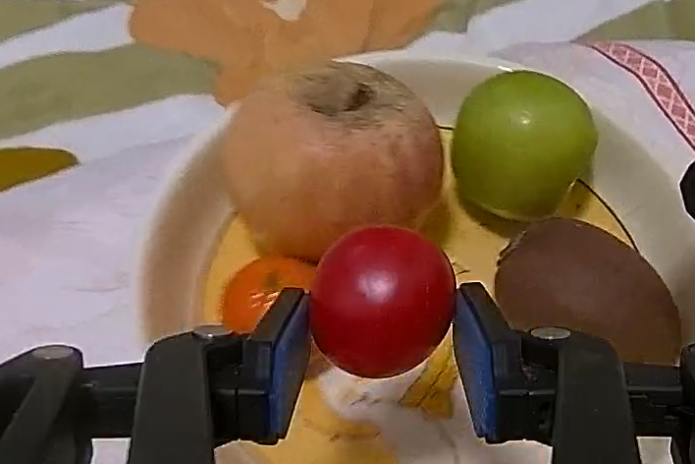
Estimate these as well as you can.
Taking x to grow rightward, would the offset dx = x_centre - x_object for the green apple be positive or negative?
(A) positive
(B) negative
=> (B)
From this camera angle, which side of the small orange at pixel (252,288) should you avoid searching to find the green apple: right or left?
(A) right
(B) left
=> (B)
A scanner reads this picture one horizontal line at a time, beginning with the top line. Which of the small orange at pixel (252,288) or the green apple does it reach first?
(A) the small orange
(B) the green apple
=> (B)
